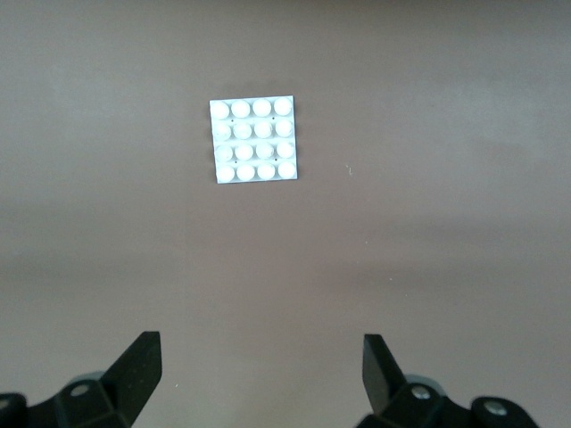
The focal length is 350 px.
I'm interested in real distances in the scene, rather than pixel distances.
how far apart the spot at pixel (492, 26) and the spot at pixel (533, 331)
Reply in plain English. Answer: Measured in 3D, the distance from the spot at pixel (492, 26) to the spot at pixel (533, 331) is 51.6 cm.
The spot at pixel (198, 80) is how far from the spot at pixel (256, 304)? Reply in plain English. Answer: The spot at pixel (198, 80) lies at a distance from the spot at pixel (256, 304) of about 37.1 cm.
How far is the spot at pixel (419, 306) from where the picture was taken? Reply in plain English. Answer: The camera is separated from the spot at pixel (419, 306) by 59.3 cm.
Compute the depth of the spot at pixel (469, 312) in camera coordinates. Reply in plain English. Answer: The spot at pixel (469, 312) is at a depth of 59.7 cm.
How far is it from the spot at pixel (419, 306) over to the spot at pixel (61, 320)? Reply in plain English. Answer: distance from the spot at pixel (419, 306) to the spot at pixel (61, 320) is roughly 61.5 cm
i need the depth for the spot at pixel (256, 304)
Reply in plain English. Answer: The distance from the camera to the spot at pixel (256, 304) comes out to 58.6 cm.
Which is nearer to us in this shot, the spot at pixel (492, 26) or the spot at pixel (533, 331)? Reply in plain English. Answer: Comparing how far the spot at pixel (492, 26) and the spot at pixel (533, 331) are from the camera, the nearer is the spot at pixel (492, 26).
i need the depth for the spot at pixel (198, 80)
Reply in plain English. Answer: The spot at pixel (198, 80) appears at a camera distance of 52.2 cm.
